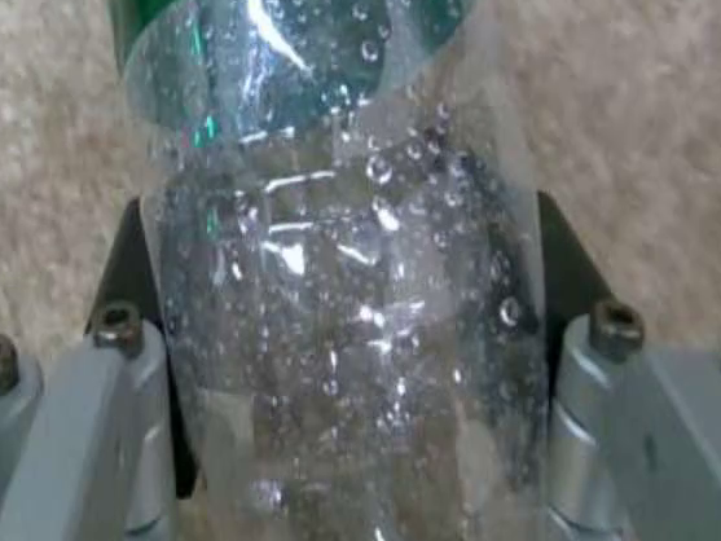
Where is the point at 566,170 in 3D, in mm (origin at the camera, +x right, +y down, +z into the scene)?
(39, -15, 128)

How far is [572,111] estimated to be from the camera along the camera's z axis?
0.129 meters

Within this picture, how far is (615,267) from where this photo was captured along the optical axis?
12.7 cm

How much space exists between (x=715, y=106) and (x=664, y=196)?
1.7 centimetres

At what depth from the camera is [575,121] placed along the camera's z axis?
0.129 m

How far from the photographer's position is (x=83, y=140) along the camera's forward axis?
0.408 feet

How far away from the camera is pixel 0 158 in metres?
0.121

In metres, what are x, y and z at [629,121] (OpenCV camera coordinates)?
(0.052, -0.022, 0.129)

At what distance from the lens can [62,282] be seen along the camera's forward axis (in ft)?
0.390

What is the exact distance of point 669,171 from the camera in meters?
0.130

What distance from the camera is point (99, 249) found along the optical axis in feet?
0.397

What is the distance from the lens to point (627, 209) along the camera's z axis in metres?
0.129

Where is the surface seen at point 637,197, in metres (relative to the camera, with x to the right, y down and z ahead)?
(0.053, -0.011, 0.129)
